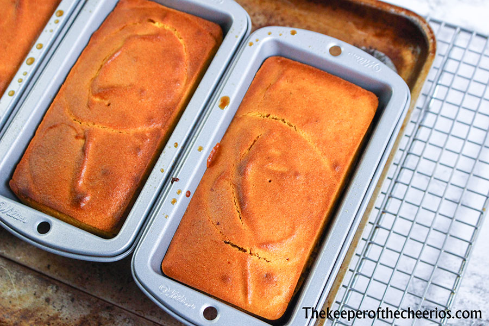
The golden brown bread crust at 270,187 sits eleven inches from the camera.
The picture puts the surface at 249,217 at a depth of eleven inches.
The segment joining the golden brown bread crust at 270,187 and the surface at 487,239 has a length of six inches.
The picture puts the surface at 62,96 at a depth of twelve inches.
The range from the camera to the surface at 487,239 is fourteen inches.
The depth of the surface at 357,25 is fourteen inches.
